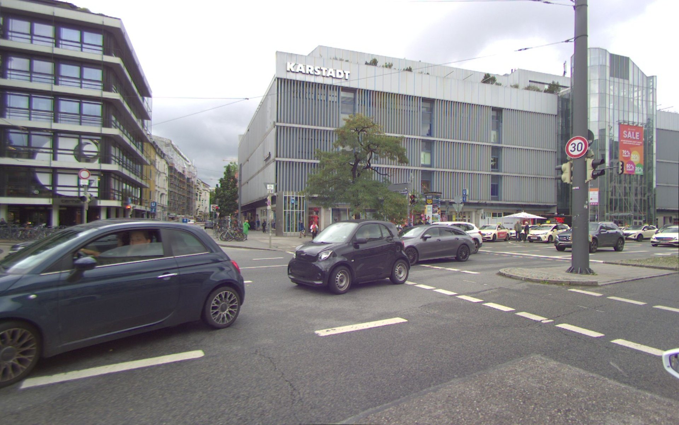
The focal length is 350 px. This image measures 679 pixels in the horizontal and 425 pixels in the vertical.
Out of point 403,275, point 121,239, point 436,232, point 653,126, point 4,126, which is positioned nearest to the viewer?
point 121,239

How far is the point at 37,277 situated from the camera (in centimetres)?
334

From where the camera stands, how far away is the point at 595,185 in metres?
48.9

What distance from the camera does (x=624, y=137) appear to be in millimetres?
50472

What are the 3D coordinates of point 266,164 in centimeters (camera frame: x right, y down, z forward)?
(-962, -617, 4433)

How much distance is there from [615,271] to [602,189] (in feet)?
157

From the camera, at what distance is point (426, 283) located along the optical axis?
334 inches

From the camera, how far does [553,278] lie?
8.34 metres

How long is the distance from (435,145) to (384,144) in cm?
2429

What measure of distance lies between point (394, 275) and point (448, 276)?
73.2 inches

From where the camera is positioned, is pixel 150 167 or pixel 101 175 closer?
pixel 101 175

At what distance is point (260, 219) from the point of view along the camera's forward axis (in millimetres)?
53175

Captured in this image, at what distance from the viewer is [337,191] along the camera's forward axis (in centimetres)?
2523

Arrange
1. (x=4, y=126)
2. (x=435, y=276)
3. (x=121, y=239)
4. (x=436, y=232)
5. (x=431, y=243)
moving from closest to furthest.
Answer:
(x=121, y=239) < (x=435, y=276) < (x=431, y=243) < (x=436, y=232) < (x=4, y=126)

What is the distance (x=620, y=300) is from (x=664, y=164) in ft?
248

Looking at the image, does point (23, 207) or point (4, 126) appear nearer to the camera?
point (4, 126)

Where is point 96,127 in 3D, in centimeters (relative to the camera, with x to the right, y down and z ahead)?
(-2498, -854, 3541)

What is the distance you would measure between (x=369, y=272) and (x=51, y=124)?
4022 centimetres

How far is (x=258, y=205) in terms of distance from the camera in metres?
55.5

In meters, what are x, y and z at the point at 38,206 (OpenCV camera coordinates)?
(-32.97, -0.90, 37.80)

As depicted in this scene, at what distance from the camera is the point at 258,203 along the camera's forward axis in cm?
5543

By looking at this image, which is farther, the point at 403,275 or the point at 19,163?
the point at 19,163

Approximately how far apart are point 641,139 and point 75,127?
7295 cm
